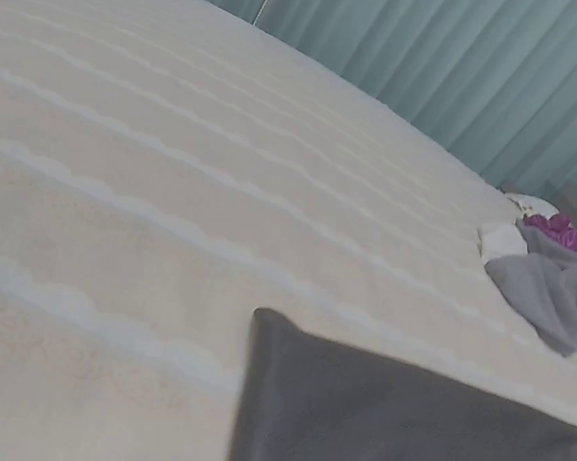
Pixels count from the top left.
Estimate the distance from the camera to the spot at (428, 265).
32.9cm.
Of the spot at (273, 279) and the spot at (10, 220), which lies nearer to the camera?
The spot at (10, 220).
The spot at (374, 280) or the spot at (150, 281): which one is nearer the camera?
The spot at (150, 281).
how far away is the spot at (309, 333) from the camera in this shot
17.5cm.
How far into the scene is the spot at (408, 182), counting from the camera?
52.7cm.
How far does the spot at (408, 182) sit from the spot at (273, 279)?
39.2cm.
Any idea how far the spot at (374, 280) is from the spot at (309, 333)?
9.8cm.
